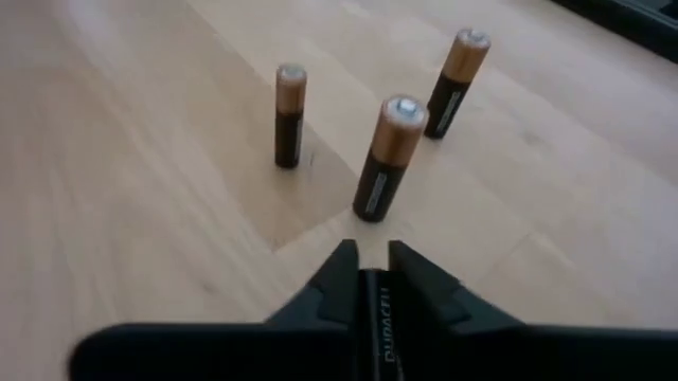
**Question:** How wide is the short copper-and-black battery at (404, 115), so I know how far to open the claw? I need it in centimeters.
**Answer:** 1.2 centimeters

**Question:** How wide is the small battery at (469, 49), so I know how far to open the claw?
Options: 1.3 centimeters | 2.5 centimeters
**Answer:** 1.3 centimeters

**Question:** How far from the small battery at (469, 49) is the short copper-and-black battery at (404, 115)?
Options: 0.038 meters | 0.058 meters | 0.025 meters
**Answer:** 0.058 meters

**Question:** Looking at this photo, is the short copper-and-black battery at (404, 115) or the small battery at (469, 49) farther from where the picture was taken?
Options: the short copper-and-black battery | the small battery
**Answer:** the small battery

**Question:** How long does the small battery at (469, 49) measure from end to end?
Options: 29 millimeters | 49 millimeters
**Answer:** 49 millimeters

